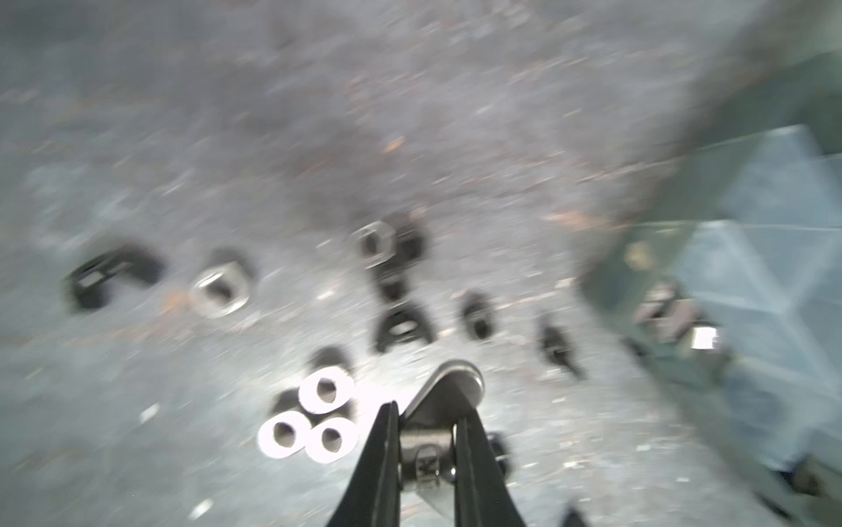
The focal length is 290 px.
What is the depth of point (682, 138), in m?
0.215
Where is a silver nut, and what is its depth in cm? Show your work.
Location: (220, 290)
Opposite edges: (212, 267), (227, 314)
Span in pixels = sqrt((227 - 212)**2 + (314 - 267)**2) = 49 px
Real span ~ 2.5 cm
Depth = focal length * real span / span in pixels = 290 * 2.5 / 49 = 14.8 cm
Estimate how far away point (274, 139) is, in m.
0.159
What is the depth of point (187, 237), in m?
0.154
